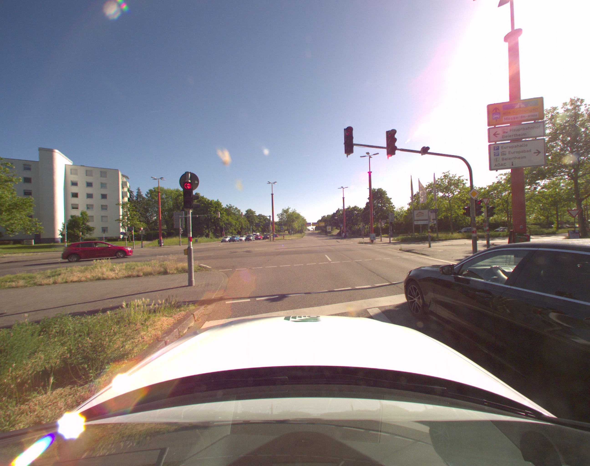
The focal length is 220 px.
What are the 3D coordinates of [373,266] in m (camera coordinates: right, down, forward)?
(3.38, 1.55, 10.00)

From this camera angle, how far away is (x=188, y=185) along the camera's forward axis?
6.64 meters

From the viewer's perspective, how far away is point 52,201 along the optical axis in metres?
47.9

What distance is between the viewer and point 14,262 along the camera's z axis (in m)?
18.0

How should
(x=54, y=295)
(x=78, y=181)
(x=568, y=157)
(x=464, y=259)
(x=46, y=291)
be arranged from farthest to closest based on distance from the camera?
(x=78, y=181)
(x=568, y=157)
(x=46, y=291)
(x=54, y=295)
(x=464, y=259)

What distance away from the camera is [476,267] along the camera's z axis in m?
3.00

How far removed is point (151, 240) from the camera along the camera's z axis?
58294 mm

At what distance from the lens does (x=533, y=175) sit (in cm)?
2325

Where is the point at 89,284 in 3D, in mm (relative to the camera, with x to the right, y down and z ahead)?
(-7318, 1803, 7700)

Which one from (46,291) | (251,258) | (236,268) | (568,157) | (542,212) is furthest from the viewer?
(542,212)

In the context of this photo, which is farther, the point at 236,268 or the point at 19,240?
the point at 19,240

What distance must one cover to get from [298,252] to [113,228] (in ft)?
201

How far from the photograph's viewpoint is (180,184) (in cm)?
695

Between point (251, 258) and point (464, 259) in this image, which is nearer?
point (464, 259)

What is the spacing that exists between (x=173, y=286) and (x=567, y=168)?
117ft

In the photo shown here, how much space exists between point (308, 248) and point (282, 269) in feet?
39.6

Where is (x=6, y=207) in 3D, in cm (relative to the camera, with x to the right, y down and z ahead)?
(-4436, -361, 3347)

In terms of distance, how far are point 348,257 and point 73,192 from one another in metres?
69.7

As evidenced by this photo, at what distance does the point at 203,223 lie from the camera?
2486 inches

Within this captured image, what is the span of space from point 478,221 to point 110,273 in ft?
311

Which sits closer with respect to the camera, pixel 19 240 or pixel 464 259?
pixel 464 259

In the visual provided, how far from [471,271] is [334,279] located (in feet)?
15.0

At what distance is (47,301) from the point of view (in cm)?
564
